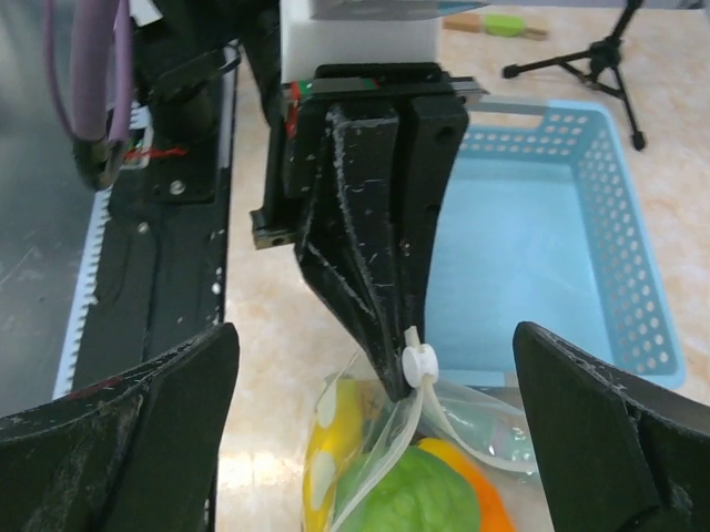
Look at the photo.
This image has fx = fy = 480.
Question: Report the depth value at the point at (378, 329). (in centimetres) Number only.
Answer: 19.8

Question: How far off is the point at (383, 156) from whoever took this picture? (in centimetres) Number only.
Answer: 16.4

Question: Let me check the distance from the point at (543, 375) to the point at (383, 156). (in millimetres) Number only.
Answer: 88

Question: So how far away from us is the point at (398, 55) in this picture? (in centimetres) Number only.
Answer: 16.7

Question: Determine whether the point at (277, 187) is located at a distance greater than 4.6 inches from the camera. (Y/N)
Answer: Y

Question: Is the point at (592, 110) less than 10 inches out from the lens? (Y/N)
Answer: N

